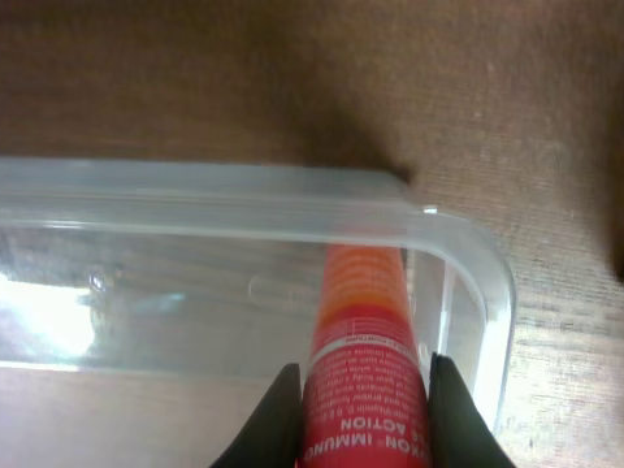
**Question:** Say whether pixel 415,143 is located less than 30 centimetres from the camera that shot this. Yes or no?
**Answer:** yes

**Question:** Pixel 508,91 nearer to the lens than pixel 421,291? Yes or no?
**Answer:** yes

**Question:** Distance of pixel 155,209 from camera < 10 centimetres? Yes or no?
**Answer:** no

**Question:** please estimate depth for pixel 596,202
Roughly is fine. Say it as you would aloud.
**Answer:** seventeen centimetres

